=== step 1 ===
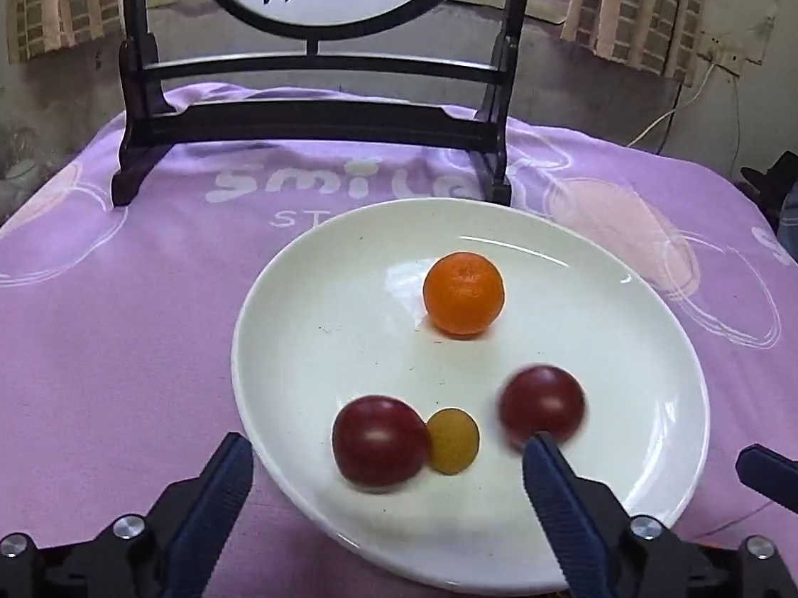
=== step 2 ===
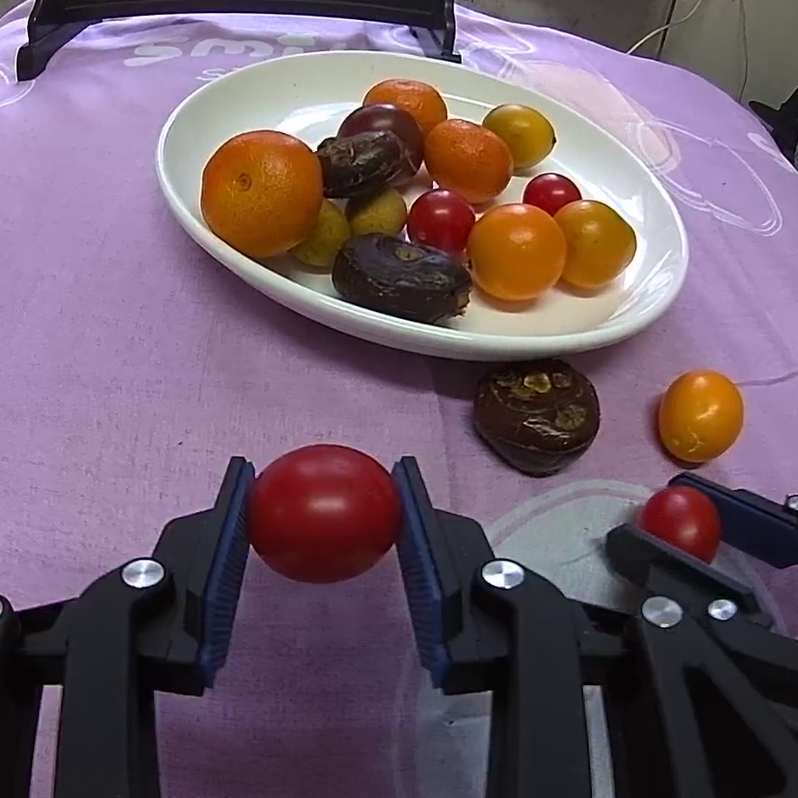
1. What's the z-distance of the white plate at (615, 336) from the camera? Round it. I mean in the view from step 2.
6 inches
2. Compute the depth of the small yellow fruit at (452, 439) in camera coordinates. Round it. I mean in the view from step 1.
7 inches
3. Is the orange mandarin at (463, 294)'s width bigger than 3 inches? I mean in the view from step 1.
No
